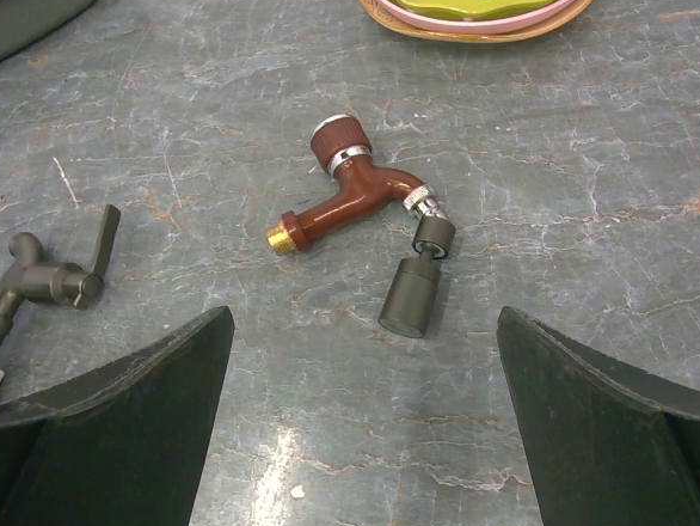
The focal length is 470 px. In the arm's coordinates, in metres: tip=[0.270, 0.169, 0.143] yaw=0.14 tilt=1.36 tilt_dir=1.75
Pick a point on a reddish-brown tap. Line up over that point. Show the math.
Reddish-brown tap: at (342, 147)
Going straight down, the gripper lands at: (406, 397)
Error right in the picture ≈ -0.031 m
Error up in the picture ≈ 0.152 m
Picture right, in the arm's axes = (cos(yaw), sin(yaw)) = (cos(0.14), sin(0.14)) = (0.990, 0.140)
Picture up, in the arm's axes = (-sin(yaw), cos(yaw)) = (-0.140, 0.990)
Move = error right × picture right + error up × picture up = -0.031 × (0.990, 0.140) + 0.152 × (-0.140, 0.990) = (-0.052, 0.146) m
Goal = tip + move = (0.270, 0.169) + (-0.052, 0.146) = (0.218, 0.315) m
Length of the move = √((-0.052)² + 0.146²) = 0.155 m
Lined up already (within 0.02 m)? 0.155 ≥ 0.02, so no
